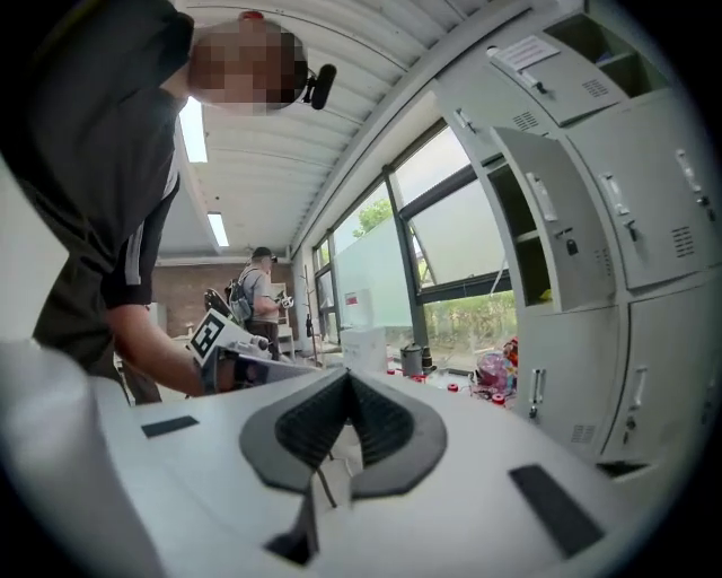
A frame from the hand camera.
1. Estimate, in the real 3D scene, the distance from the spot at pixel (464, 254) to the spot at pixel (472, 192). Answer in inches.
19.9 inches
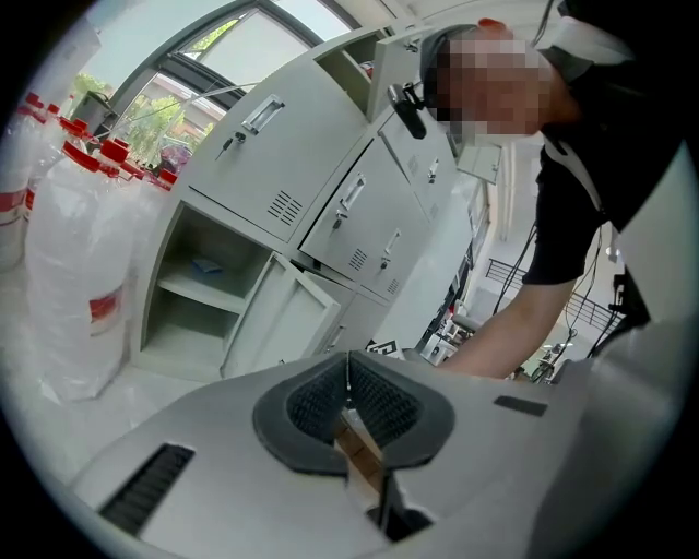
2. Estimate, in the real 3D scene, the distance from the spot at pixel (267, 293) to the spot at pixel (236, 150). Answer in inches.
13.5 inches
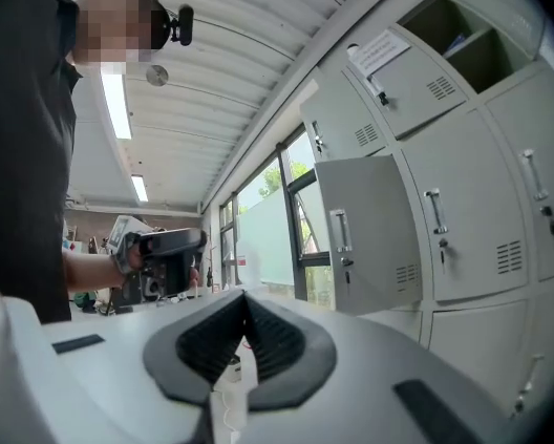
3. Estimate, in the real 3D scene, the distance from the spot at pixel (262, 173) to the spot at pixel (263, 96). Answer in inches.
48.6 inches
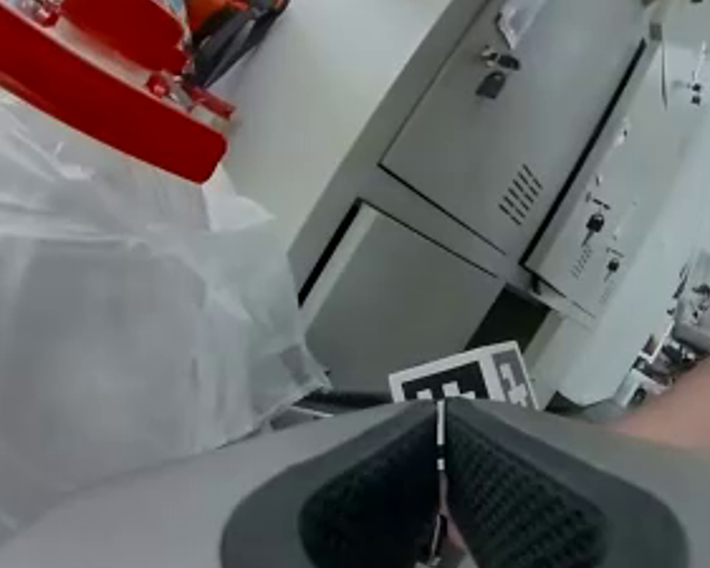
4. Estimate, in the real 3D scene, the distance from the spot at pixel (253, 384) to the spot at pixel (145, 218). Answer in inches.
3.5 inches
